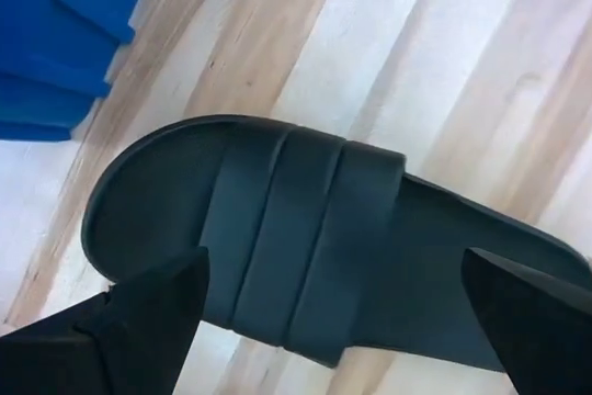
Input: Given the wrist camera frame, should the end effector be moved up or down to point directly at the blue bin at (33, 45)?
Output: Up
Input: Is the blue bin to your left, gripper-wise?
Output: Yes
Input: In this image, is the matte black textured rubber slide at (336, 236) less than 5 cm from the tips of the fingers?
Output: Yes
Input: How far must the end effector move forward until its tips are level with the blue bin?
Output: About 5.1 cm
